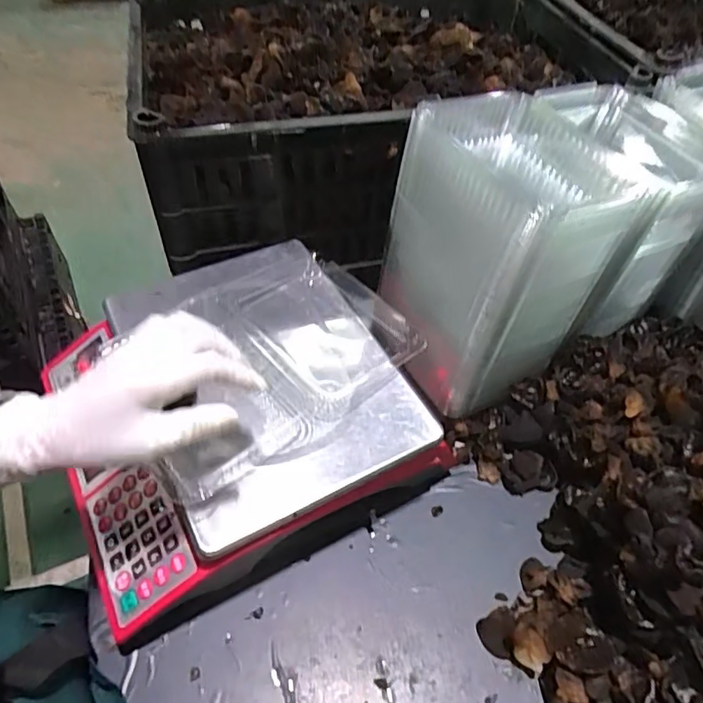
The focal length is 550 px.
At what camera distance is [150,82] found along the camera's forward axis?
2.081 feet

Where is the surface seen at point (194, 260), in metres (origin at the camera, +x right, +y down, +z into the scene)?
(-0.177, -0.102, 0.624)

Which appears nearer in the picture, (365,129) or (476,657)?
(476,657)

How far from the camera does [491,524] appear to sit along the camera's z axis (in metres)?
0.537

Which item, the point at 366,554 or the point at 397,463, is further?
the point at 366,554

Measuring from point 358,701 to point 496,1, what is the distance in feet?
2.962

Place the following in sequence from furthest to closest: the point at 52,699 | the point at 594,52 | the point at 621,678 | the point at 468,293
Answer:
the point at 594,52, the point at 468,293, the point at 621,678, the point at 52,699

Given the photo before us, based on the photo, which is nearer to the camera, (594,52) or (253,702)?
(253,702)

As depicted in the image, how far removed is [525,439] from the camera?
0.557m

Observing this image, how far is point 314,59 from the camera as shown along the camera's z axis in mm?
633

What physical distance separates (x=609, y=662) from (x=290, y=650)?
0.251m

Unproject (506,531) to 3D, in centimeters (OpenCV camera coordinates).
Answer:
(15.0, 17.4, 53.4)

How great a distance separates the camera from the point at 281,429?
468mm

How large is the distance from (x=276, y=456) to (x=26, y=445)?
18.4 cm

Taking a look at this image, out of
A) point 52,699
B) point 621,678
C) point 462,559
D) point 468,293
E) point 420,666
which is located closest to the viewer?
point 52,699

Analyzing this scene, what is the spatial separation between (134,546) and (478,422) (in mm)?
351

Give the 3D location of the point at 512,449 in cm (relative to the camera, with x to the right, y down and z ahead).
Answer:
(16.4, 10.1, 56.5)

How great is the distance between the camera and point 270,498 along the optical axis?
435mm

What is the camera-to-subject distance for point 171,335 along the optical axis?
374 mm

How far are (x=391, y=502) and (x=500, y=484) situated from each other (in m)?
0.115

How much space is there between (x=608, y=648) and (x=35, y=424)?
1.451ft

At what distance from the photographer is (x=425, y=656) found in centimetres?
46.2

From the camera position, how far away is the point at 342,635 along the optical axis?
47.2 centimetres
